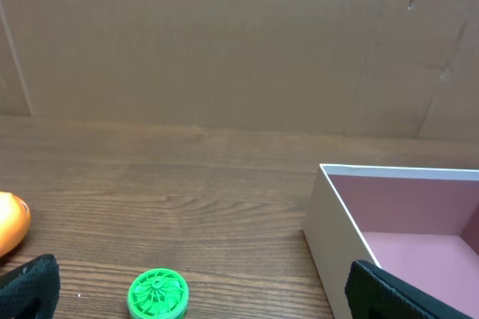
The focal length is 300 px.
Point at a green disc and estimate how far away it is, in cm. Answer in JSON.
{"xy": [158, 295], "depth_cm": 24.2}
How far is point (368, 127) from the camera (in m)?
0.588
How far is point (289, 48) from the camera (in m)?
0.522
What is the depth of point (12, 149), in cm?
50.8
